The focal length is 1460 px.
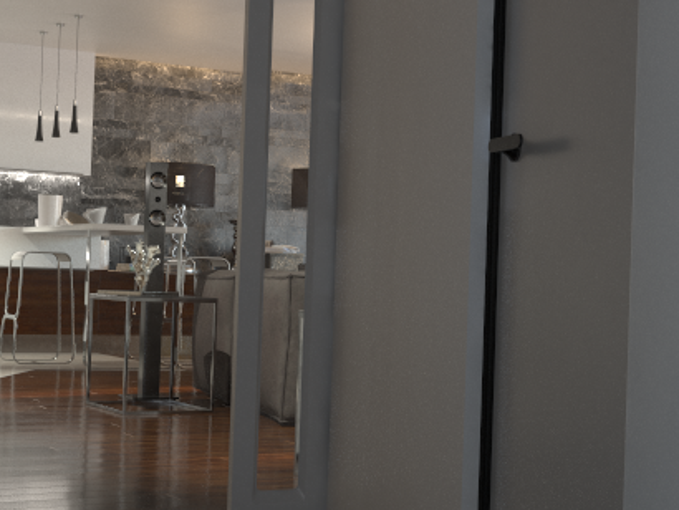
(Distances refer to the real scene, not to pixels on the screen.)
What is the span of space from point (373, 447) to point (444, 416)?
55 centimetres

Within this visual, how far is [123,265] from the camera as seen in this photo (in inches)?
488

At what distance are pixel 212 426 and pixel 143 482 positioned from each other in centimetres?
182

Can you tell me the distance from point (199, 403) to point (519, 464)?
197 inches

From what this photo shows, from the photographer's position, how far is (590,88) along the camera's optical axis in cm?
268

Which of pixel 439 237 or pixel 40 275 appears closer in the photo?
pixel 439 237

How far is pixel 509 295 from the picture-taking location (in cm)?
303

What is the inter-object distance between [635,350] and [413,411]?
4.96ft

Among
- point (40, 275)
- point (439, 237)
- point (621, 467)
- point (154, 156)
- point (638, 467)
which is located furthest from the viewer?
point (154, 156)

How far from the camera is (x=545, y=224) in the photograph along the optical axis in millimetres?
2859

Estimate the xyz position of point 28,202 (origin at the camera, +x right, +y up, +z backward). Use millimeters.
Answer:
(-2569, 437, -12680)

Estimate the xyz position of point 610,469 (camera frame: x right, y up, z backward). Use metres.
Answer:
(0.48, -0.38, -2.54)

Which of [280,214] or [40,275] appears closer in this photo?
[280,214]

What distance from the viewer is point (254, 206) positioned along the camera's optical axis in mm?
4065

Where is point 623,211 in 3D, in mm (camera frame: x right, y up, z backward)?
(500, 77, -2532)

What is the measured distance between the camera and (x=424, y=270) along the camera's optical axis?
3.39 m

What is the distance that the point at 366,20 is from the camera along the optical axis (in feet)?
12.9

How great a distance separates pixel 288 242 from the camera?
13.5ft

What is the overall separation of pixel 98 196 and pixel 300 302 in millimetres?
9055

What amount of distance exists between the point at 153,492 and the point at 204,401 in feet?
10.9

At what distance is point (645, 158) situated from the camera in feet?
6.41

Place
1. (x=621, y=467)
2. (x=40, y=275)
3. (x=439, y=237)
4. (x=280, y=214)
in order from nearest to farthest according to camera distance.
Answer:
(x=621, y=467), (x=439, y=237), (x=280, y=214), (x=40, y=275)

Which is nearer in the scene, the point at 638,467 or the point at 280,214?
the point at 638,467
